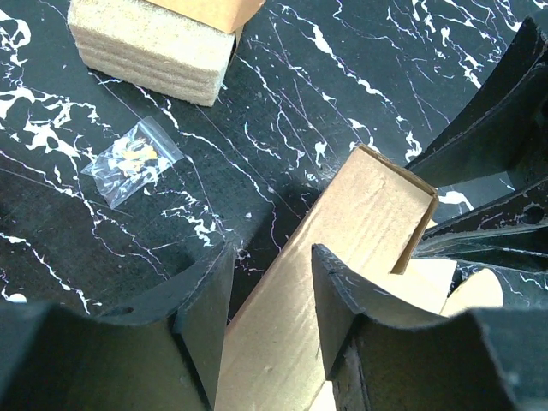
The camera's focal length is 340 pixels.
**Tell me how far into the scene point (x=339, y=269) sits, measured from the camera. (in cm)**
10.7 cm

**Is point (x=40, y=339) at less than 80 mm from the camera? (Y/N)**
Y

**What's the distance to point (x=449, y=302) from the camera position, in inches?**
10.9 in

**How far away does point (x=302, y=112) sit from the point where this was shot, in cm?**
27.8 cm

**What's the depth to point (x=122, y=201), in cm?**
22.5 cm

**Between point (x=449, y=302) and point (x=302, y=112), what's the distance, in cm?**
20.0 cm

